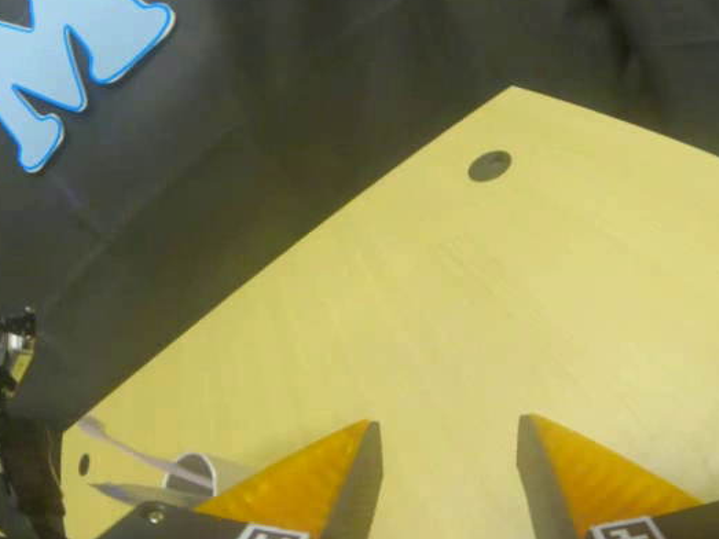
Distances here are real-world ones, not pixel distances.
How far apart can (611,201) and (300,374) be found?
1.231 feet

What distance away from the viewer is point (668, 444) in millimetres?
221

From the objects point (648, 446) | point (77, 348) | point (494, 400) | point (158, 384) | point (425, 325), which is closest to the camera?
point (648, 446)

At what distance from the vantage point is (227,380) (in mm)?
534

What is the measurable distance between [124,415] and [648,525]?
2.516ft

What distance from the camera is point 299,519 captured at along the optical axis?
9.0 cm

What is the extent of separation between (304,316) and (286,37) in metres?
0.418

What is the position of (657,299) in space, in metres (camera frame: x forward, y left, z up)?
(0.295, -0.229, -0.027)

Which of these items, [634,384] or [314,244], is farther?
[314,244]

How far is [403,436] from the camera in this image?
13.47 inches

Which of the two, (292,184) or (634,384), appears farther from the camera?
(292,184)

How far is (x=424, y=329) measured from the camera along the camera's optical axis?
416mm

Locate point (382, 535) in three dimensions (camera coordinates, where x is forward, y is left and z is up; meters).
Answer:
(0.284, -0.009, -0.225)

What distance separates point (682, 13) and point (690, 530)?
2.372 feet

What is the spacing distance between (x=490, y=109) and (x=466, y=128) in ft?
0.190

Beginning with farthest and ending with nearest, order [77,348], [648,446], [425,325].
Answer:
[77,348] > [425,325] > [648,446]

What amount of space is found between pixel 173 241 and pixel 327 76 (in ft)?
1.218

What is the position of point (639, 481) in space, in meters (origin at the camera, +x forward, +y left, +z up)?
(0.087, -0.069, -0.063)

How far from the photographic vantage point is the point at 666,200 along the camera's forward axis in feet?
1.141

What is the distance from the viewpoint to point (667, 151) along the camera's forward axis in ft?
1.251

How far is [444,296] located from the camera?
1.417 ft

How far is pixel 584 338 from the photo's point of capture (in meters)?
0.314

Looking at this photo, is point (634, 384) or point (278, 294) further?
point (278, 294)
